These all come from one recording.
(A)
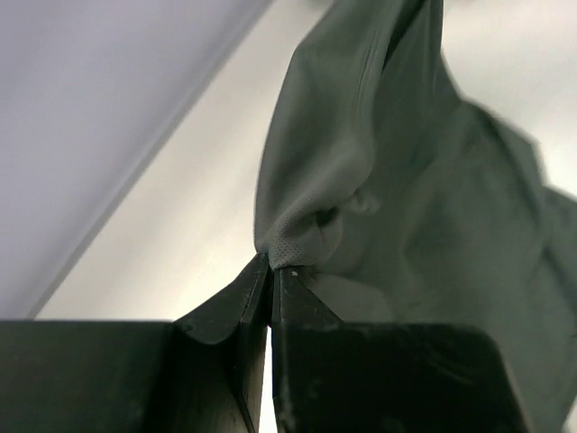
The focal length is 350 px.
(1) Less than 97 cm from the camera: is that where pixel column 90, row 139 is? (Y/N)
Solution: Y
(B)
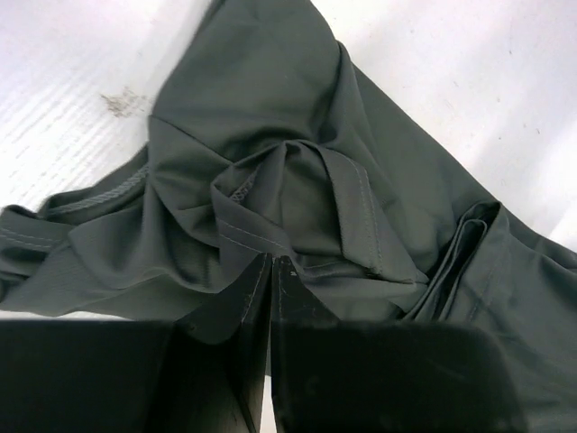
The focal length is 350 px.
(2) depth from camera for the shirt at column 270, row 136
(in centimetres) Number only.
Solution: 18.7
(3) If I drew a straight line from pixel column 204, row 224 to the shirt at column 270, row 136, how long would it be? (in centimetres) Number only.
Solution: 5.8
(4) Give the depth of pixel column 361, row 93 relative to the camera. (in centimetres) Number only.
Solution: 21.3
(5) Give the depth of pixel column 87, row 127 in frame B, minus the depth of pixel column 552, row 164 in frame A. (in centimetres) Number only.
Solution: -24.8
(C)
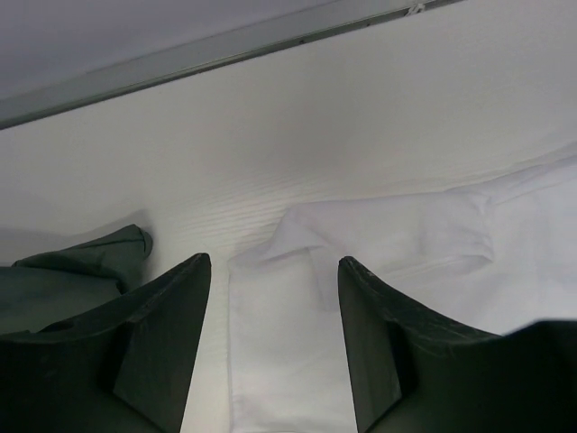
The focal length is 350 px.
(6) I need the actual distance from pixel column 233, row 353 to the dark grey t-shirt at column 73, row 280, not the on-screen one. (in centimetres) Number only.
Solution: 12.5
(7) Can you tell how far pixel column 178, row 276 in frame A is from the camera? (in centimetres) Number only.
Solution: 53.0
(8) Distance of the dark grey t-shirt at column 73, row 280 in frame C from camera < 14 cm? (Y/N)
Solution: N
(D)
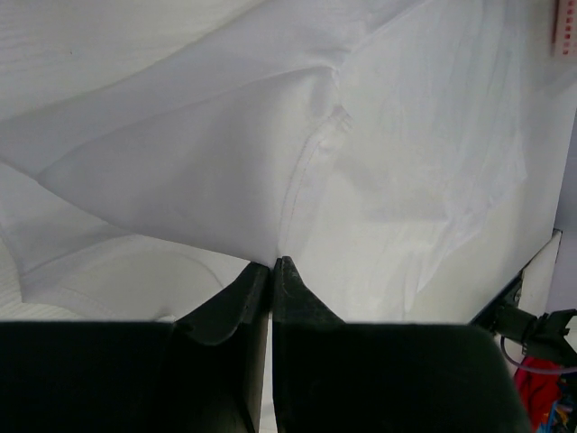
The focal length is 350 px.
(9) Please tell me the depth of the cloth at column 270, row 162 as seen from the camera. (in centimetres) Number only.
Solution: 27.5
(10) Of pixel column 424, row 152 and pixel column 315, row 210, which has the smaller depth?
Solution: pixel column 315, row 210
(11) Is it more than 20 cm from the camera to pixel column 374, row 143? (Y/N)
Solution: Y
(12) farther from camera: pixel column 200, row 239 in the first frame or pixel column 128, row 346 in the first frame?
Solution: pixel column 200, row 239 in the first frame
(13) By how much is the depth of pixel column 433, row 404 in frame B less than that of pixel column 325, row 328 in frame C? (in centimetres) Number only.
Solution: 22.5
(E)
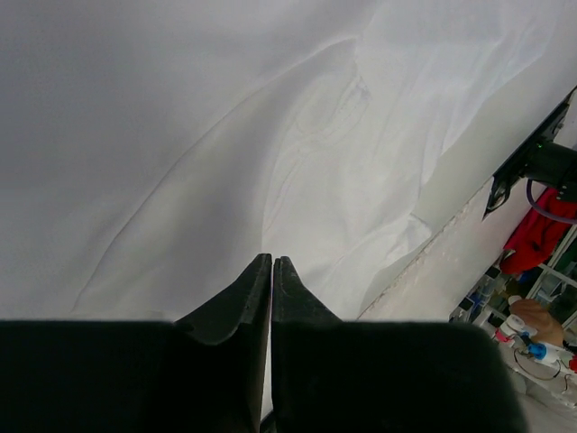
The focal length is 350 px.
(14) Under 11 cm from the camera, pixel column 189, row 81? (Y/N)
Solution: N
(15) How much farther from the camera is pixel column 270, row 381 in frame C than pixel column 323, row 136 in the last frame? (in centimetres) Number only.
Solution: 4.5
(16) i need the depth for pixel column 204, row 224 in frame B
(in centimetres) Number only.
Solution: 17.1
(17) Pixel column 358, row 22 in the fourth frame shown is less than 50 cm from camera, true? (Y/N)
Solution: Y
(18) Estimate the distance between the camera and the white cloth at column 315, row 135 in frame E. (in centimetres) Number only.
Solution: 20.9
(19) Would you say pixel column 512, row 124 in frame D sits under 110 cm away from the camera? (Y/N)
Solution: Y
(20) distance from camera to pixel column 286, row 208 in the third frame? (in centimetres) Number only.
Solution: 26.1
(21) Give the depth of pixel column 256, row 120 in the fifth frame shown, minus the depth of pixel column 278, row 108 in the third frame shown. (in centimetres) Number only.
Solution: -9.0
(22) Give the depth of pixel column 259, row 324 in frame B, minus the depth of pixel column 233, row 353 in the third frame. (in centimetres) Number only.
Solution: -17.8
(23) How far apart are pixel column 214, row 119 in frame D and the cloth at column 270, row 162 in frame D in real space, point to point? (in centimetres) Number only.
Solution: 5.6
